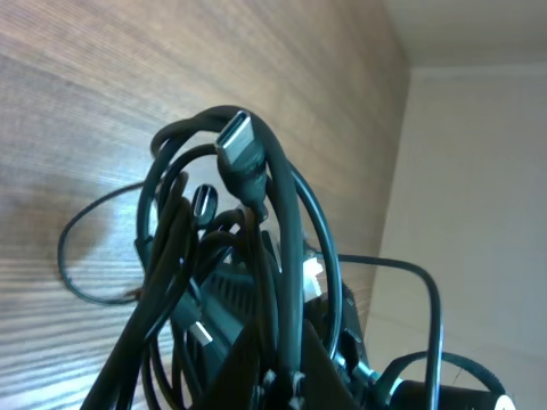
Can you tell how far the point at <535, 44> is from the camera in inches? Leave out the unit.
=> 29.9
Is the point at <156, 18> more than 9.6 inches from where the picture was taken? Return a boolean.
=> true
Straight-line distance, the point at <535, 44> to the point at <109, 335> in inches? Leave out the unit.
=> 36.8
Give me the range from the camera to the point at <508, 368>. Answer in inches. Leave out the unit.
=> 30.8
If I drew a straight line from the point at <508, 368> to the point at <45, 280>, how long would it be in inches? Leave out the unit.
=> 35.5
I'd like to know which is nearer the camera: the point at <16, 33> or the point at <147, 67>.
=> point at <16, 33>
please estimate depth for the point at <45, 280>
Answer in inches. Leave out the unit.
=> 10.4
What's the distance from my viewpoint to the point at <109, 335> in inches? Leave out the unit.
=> 12.4
